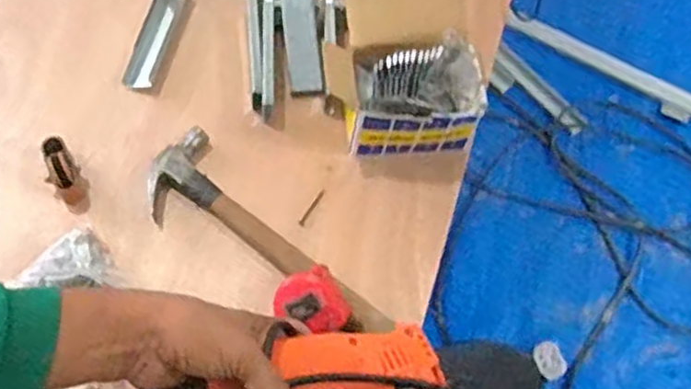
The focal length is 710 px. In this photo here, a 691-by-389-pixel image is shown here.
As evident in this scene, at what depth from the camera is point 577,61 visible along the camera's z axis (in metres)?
1.626

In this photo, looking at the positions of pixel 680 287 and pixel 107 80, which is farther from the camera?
pixel 680 287

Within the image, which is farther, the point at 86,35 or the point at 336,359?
the point at 86,35

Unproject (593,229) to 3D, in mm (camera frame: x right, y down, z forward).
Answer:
(512, 72, 1527)

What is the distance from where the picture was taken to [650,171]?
1.592 meters

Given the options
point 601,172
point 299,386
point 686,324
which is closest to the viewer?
point 299,386

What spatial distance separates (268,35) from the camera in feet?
2.620

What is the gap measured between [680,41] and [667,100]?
0.426m

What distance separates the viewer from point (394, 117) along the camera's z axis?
2.387 ft

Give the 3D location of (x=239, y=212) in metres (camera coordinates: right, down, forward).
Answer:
(-0.112, 0.019, 0.741)

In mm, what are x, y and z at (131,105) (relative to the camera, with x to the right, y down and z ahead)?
(-244, -102, 793)

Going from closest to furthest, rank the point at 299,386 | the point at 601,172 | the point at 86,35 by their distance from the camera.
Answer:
the point at 299,386 < the point at 86,35 < the point at 601,172

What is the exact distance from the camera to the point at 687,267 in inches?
58.90

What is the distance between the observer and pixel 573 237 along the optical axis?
1.518 meters

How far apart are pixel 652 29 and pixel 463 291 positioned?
979 mm

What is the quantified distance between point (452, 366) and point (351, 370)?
0.983m

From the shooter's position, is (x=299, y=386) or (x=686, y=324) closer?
(x=299, y=386)

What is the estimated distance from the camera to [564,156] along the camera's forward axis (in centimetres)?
157.4

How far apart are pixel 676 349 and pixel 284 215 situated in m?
0.987

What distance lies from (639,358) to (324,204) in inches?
36.35

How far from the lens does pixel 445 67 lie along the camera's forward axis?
2.511ft

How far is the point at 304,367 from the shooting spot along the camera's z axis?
522 millimetres

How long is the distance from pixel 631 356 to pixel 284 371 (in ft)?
3.580
